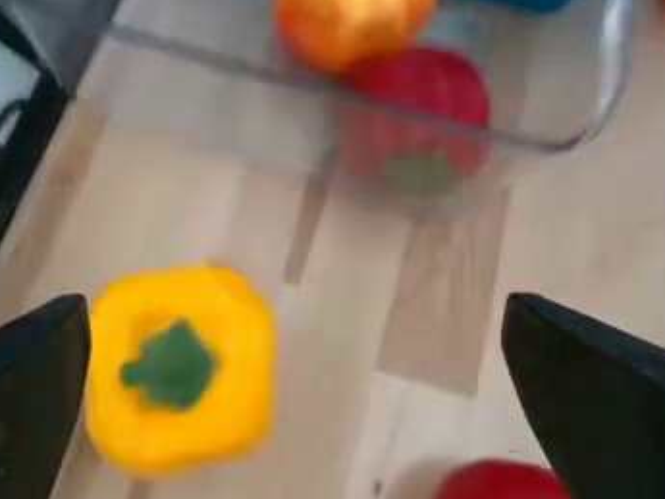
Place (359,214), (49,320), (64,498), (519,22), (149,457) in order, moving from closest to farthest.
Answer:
(49,320)
(149,457)
(64,498)
(359,214)
(519,22)

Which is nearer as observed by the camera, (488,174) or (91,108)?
(488,174)

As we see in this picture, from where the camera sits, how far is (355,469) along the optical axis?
0.915ft

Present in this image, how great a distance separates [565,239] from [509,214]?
0.098ft

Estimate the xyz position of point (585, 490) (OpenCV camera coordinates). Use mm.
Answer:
(34, 33, 93)

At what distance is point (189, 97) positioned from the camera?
0.900 feet

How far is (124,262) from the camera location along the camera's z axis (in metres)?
0.288

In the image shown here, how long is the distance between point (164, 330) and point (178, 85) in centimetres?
11.4

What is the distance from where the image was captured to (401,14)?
294 millimetres

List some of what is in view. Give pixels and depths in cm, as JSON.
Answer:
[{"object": "pepper", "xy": [180, 363], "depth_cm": 20.8}]

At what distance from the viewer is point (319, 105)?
0.246 m

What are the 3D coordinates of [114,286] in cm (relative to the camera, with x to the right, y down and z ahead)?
(-7.9, 1.3, 21.9)

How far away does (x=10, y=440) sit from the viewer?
0.073 metres

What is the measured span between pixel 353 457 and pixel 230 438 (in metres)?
0.087

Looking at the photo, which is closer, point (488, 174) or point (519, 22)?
point (488, 174)

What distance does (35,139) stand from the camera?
0.298m

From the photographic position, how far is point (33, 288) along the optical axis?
27.7 centimetres

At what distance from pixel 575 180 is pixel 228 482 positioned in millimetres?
233
